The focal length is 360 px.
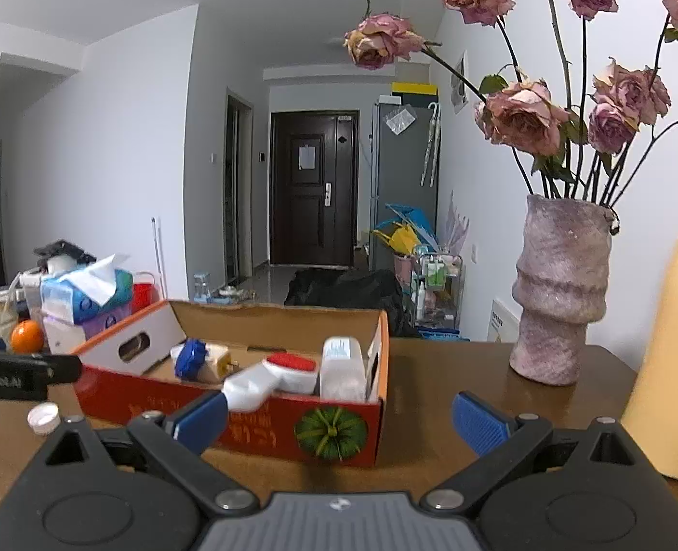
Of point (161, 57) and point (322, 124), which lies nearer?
point (161, 57)

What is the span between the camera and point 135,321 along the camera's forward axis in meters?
0.415

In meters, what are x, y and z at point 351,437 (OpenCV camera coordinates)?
(0.010, 0.125, 0.258)

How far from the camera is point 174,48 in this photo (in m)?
2.272

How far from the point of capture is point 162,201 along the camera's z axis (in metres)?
2.547

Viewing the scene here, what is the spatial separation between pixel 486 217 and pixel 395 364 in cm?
129.1

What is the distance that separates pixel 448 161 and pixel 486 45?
109.8 centimetres

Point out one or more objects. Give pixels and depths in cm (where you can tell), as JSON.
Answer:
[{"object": "box", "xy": [336, 432], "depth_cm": 25.9}, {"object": "brush", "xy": [268, 381]}]

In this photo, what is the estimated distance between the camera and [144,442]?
0.067 meters

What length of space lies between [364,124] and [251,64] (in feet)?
5.282

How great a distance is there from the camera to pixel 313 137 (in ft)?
14.633

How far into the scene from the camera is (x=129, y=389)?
276mm

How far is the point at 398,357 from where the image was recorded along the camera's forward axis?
486 mm

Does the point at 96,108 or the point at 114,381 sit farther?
the point at 96,108

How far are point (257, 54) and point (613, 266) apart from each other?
424.5 cm

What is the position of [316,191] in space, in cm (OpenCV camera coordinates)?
(-29.5, -110.2, 461.4)

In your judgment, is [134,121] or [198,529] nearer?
[198,529]

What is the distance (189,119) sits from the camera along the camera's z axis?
8.109ft
